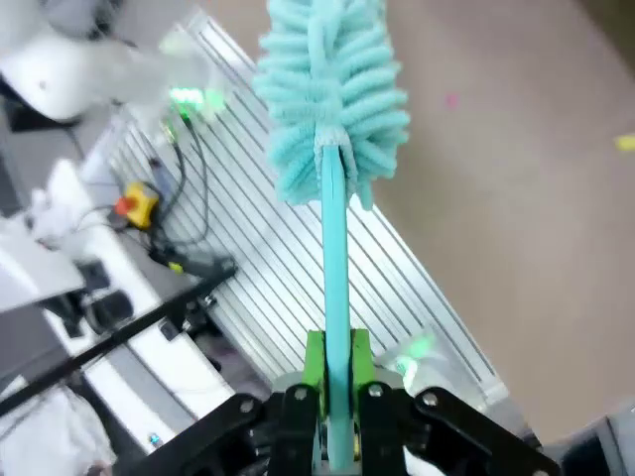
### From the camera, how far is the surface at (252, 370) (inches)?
Somewhere near 32.4 inches.

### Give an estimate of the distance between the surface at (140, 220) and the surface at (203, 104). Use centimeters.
approx 29.7 centimeters

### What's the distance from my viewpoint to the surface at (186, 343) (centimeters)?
Somewhere near 72.8 centimeters.

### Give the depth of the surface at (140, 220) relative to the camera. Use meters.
Its depth is about 0.743 meters.

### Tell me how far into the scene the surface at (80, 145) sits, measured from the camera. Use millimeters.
The surface at (80, 145) sits about 1837 millimeters away.

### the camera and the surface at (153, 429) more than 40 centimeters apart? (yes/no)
yes

